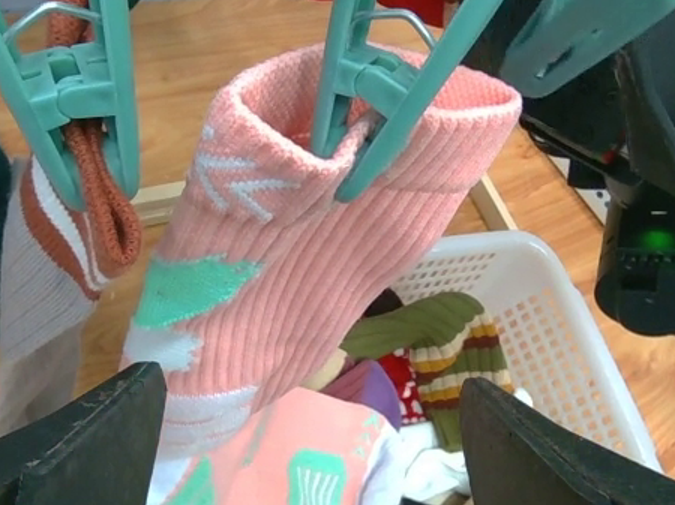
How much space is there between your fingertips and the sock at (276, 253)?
roughly 1.2 inches
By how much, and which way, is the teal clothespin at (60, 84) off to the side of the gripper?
Probably 1.6 inches to the left.
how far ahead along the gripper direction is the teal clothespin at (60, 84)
Looks like 0.5 inches.
